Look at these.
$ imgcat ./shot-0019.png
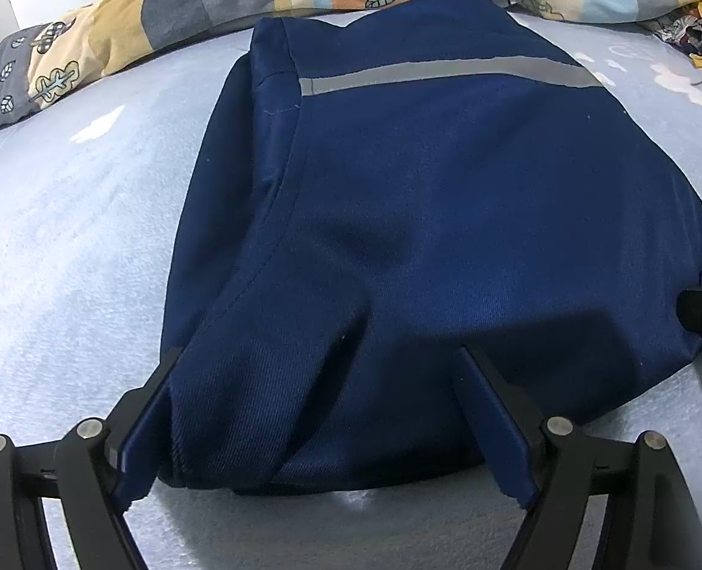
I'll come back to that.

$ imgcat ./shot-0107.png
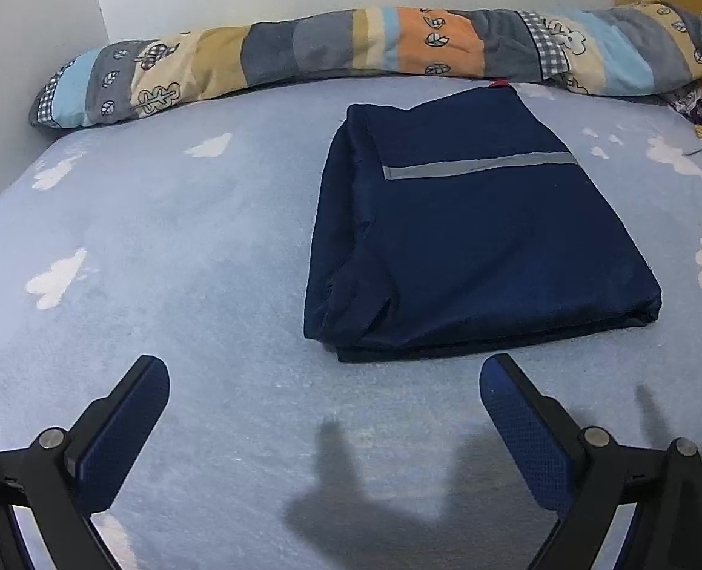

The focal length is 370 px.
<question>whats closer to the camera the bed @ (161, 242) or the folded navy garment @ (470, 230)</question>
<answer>folded navy garment</answer>
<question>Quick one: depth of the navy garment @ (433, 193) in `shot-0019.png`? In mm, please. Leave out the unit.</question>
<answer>138</answer>
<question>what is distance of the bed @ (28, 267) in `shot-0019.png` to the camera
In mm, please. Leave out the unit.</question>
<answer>186</answer>
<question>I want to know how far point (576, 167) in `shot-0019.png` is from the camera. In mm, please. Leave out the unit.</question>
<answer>138</answer>
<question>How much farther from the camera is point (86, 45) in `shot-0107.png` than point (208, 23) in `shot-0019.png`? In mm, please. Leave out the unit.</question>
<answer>355</answer>
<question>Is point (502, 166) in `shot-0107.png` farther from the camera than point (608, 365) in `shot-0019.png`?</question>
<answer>yes</answer>
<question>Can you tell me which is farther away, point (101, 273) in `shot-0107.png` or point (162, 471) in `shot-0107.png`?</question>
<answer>point (101, 273) in `shot-0107.png`</answer>
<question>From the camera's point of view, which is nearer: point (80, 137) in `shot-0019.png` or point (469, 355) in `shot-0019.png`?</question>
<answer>point (469, 355) in `shot-0019.png`</answer>
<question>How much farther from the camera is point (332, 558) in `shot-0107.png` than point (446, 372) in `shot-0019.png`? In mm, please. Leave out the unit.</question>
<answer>46</answer>
